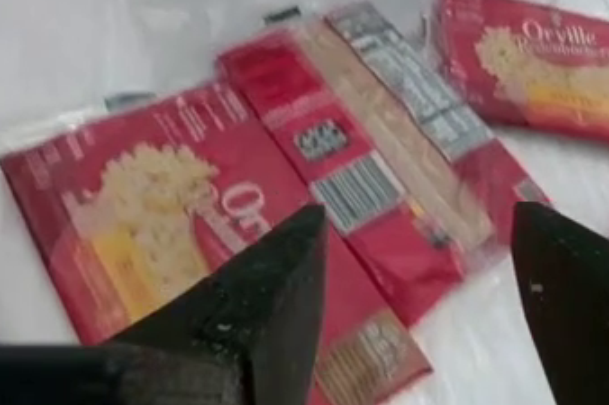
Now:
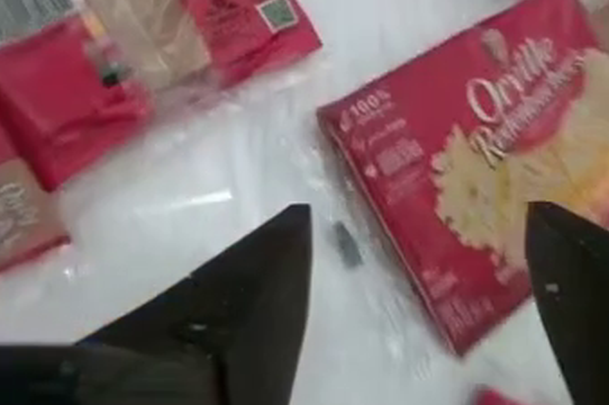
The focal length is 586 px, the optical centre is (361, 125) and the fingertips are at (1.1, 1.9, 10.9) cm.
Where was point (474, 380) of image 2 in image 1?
out of view
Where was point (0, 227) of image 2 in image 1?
[386, 360]
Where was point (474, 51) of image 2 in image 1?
out of view
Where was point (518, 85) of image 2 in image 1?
out of view
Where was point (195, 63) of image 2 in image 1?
[487, 231]
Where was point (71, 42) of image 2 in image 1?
[404, 219]
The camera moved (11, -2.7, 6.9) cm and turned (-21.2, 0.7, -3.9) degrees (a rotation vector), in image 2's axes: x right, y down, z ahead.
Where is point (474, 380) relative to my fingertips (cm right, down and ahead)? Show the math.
Same point in image 1: out of view, so can't triangulate
Depth by eye ≈ 21.4 cm
Right of the camera = (x − centre x) × depth ÷ focal length = (474 − 361) × 21.4 ÷ 586 = 4.1 cm
Down from the camera = (y − centre y) × depth ÷ focal length = (380 − 125) × 21.4 ÷ 586 = 9.3 cm
From the fingertips = (right, down, depth) − fingertips = (4.1, 9.3, 21.4) − (1.1, 1.9, 10.9) = (3.0, 7.4, 10.5) cm
If I closed now, would that point be between the fingertips? no
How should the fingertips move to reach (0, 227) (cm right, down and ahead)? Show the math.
Same point in image 1: (386, 360)
Lens distortion: small
Corrected for the turn = (386, 360) rotated by (21.2, -0.7, 3.9) degrees = (369, 133)
Parallax in x = 369 − 0 = 369 px
Pixels from centre = 369 − 361 = 8 px
Depth = (focal length × move right − pixels from centre × move ahead) ÷ parallax = (586 × 11 − 8 × 6.9) ÷ 369 = (6446 − 55.2) ÷ 369 = 6390.8 ÷ 369 = 17.3 cm
Right of the camera = (x − centre x) × depth ÷ focal length = (0 − 361) × 17.3 ÷ 586 = -10.7 cm
Down from the camera = (y − centre y) × depth ÷ focal length = (227 − 125) × 17.3 ÷ 586 = 3.0 cm
From the fingertips = (right, down, depth) − fingertips = (-10.7, 3.0, 17.3) − (1.1, 1.9, 10.9) = (-11.8, 1.1, 6.4) cm
If I closed now, would that point be between the fingertips? no
